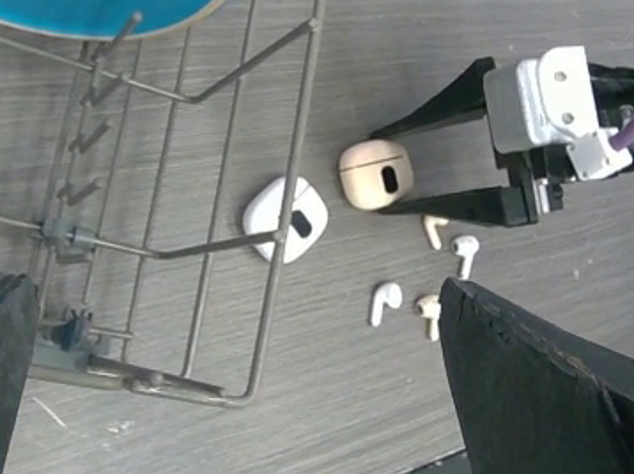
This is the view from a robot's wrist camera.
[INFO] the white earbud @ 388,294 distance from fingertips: 13.1 in
